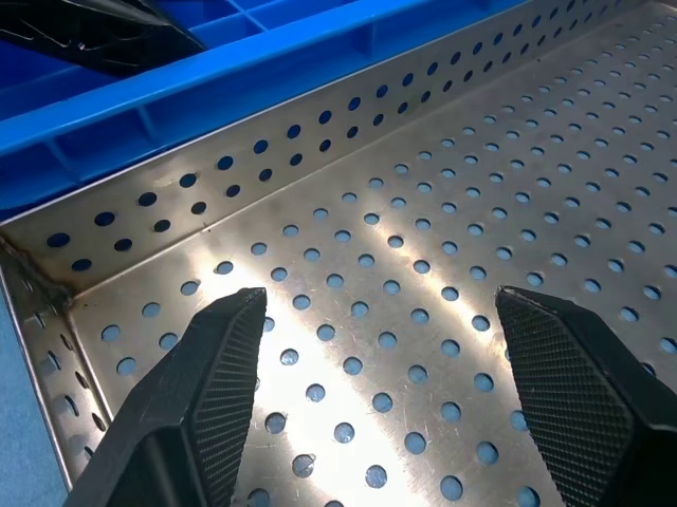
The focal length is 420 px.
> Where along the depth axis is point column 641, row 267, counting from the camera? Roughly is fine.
17 centimetres.
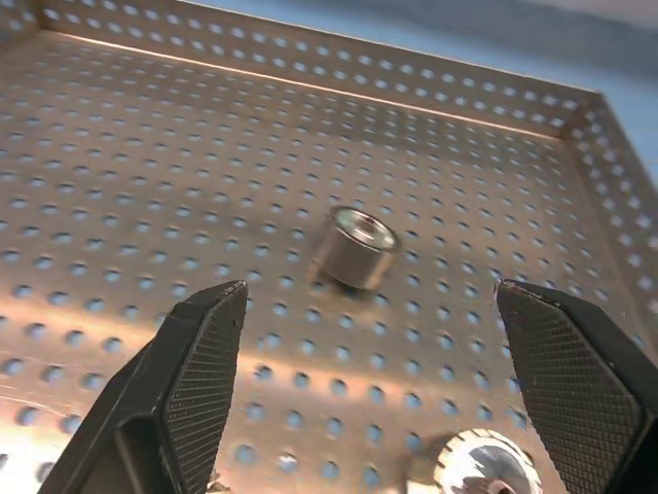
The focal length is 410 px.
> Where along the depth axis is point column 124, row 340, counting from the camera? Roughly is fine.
17 centimetres.
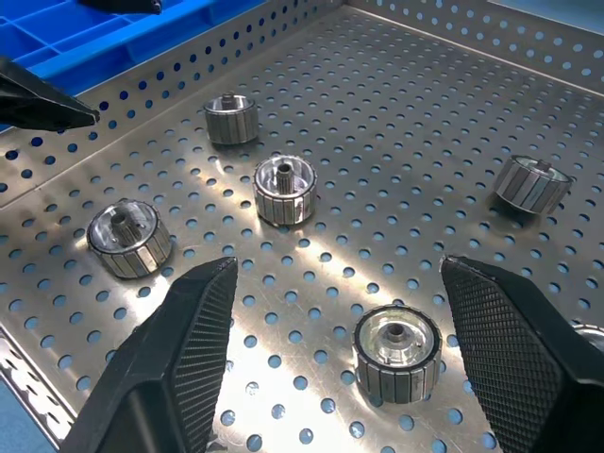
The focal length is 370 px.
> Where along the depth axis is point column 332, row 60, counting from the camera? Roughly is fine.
34 centimetres.
